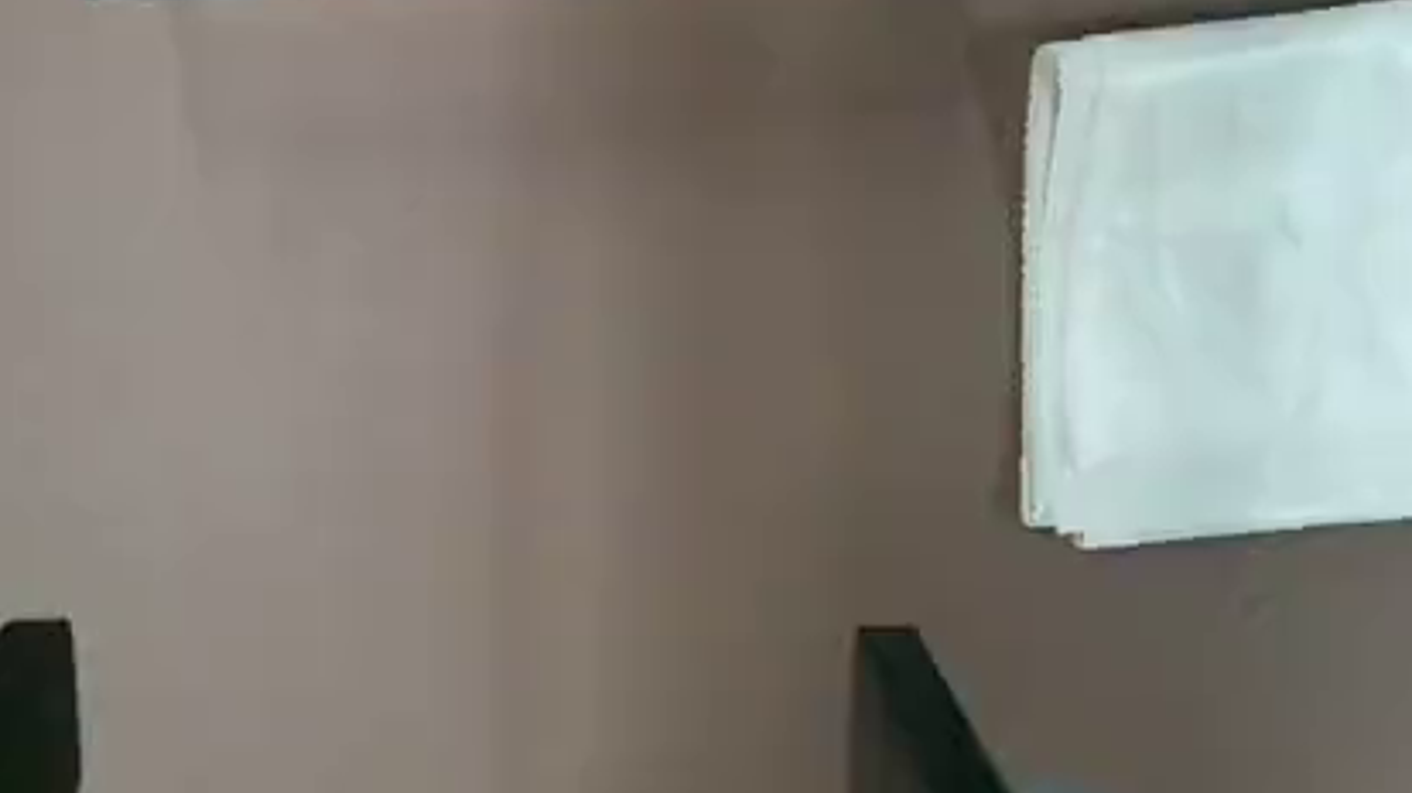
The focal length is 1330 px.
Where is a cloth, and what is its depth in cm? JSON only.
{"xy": [1331, 234], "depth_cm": 57.9}
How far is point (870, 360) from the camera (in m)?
0.60
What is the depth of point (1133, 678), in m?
0.64
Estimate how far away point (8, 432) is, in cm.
58.2
